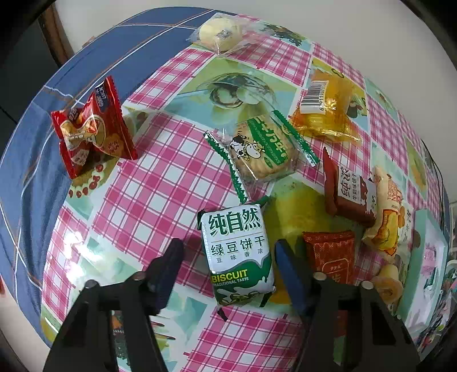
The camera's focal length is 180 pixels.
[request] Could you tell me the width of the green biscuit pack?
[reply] 3.9 cm or so.
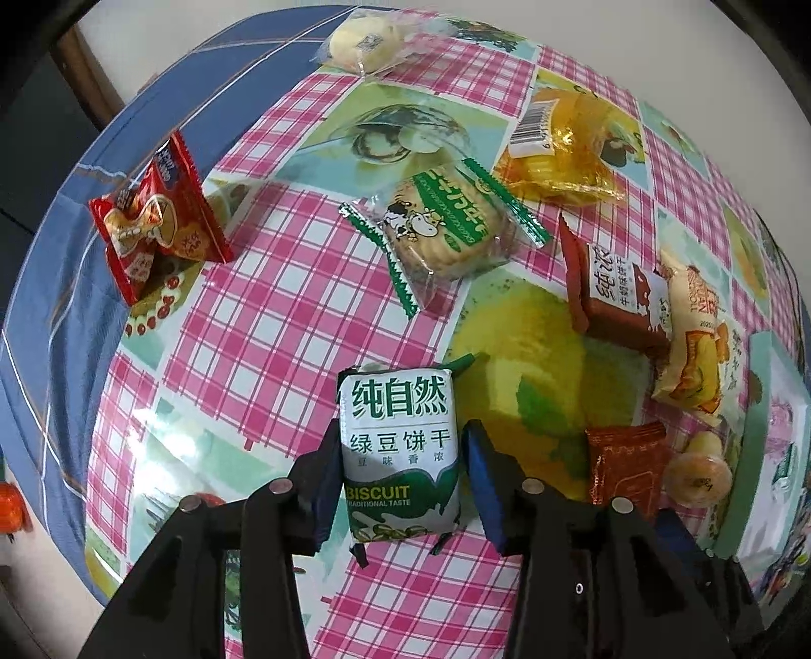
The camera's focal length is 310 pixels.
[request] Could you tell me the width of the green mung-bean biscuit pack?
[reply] 3.9 cm or so.
